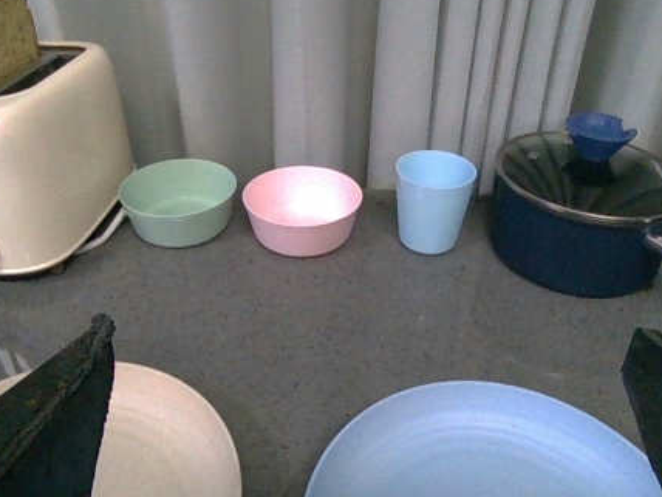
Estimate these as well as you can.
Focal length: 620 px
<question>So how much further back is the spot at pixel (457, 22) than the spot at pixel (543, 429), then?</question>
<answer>0.168 meters</answer>
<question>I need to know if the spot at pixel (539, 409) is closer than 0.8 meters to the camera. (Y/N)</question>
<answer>Y</answer>
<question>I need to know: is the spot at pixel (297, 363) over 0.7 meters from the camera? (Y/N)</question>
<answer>N</answer>
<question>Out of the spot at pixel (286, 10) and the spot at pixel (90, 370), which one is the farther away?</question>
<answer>the spot at pixel (286, 10)</answer>
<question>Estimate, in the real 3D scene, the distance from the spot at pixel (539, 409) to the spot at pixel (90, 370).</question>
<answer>0.385 meters</answer>
